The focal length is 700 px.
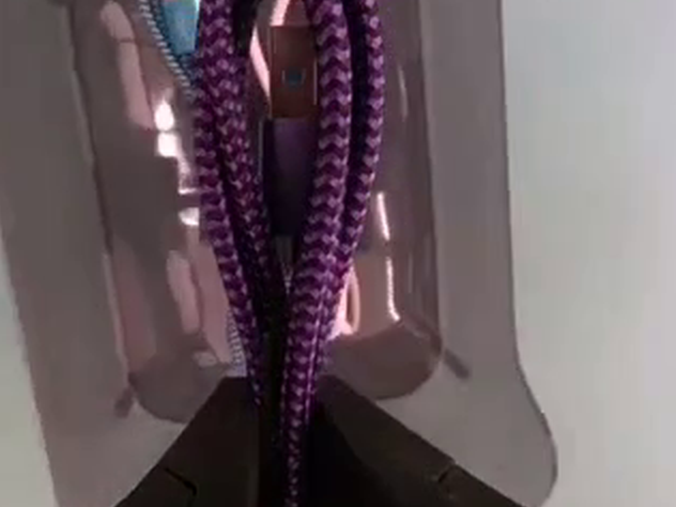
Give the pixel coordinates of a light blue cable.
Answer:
(170, 3)

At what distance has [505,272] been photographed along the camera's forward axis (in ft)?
0.892

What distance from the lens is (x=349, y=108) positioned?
89mm

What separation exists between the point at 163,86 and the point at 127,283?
2.86 inches

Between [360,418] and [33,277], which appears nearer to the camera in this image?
[360,418]

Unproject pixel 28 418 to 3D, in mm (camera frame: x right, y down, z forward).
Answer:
(-121, 65, 256)

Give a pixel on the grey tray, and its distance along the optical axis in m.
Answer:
[26, 300], 0.248 m

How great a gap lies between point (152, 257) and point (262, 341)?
16.9 centimetres

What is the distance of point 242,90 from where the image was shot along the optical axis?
0.091m

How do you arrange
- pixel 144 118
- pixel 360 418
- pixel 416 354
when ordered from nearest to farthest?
pixel 360 418 → pixel 144 118 → pixel 416 354

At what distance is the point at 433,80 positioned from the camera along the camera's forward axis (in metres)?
0.254

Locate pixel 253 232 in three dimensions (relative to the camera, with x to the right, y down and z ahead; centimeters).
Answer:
(-1.2, -0.3, 9.4)

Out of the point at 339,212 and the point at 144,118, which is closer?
the point at 339,212

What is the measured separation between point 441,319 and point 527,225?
0.046m

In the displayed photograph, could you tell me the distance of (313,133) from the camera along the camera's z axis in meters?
0.092

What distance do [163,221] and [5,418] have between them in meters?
0.102

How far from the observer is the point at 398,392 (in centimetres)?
27.4

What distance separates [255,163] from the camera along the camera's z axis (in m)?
0.094

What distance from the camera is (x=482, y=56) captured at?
0.255 metres
